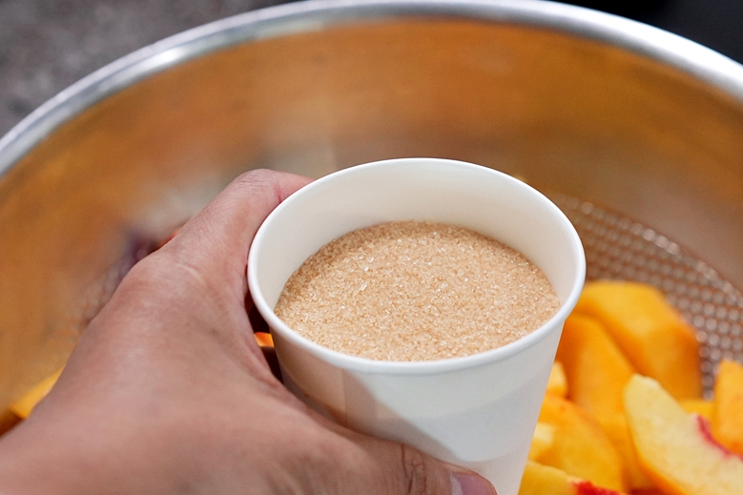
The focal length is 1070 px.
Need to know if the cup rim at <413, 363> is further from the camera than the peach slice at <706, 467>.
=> No
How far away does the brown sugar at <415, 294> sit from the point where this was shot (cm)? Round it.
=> 25 centimeters or so.
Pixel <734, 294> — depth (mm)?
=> 357 millimeters.
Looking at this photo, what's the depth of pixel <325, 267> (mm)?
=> 259 millimeters.
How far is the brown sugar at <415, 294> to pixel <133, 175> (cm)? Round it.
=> About 15 centimeters, straight-line.
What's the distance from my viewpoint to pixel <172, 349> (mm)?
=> 227 millimeters or so.
